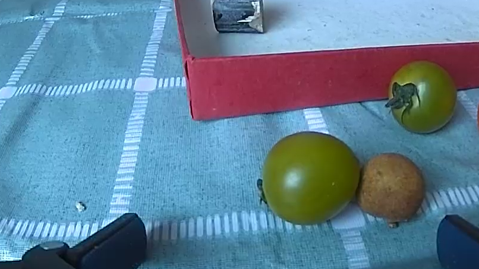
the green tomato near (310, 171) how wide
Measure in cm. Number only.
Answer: 3.5
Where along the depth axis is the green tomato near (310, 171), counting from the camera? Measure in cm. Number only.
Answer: 15.1
